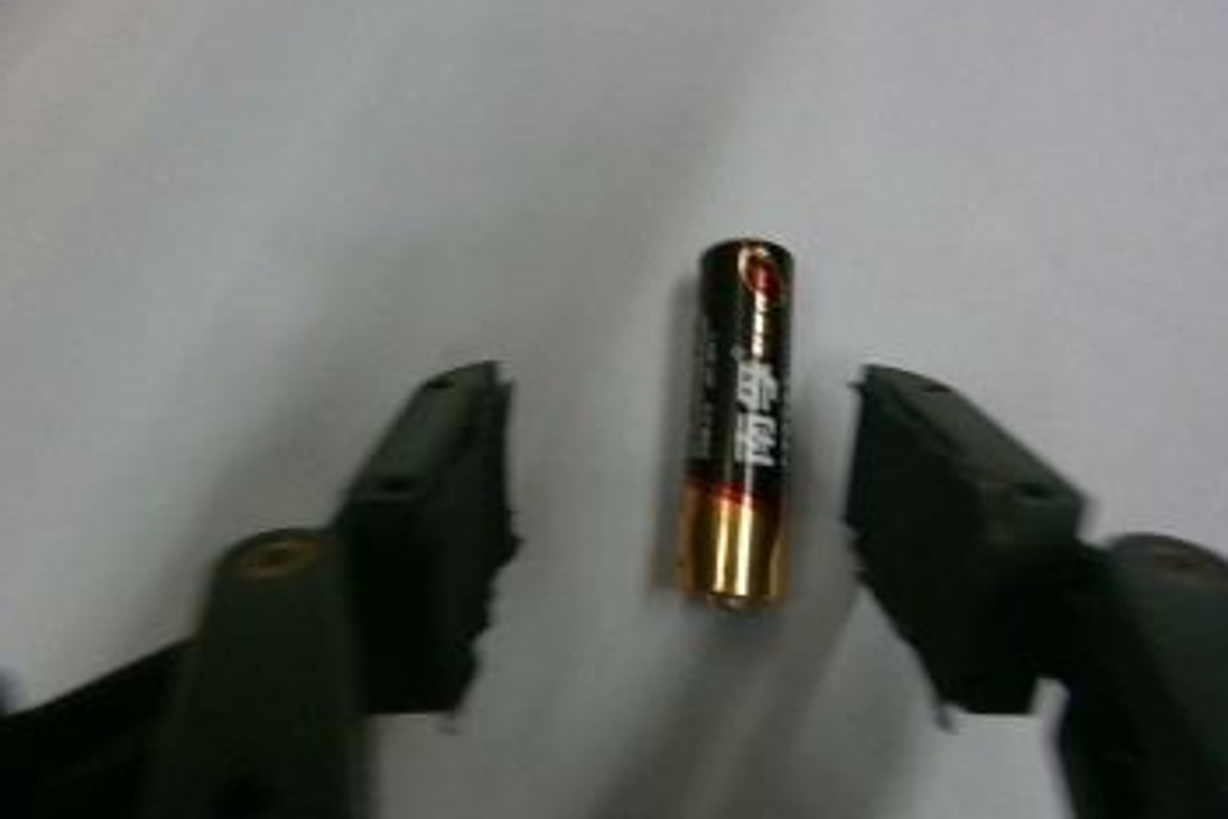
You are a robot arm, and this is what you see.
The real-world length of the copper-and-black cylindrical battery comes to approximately 5 centimeters.
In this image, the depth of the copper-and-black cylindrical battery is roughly 10 centimeters.
